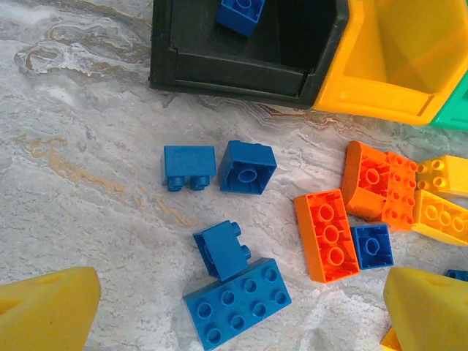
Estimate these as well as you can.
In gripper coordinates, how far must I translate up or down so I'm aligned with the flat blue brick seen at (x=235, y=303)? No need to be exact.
Down by 8 centimeters.
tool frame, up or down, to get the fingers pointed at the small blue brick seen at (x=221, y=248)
Down.
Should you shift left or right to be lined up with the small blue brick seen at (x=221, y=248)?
Left.
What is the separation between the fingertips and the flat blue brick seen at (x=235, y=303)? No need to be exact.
Roughly 10 centimeters.
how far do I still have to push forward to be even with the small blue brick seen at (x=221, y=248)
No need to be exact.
Roughly 7 centimeters.
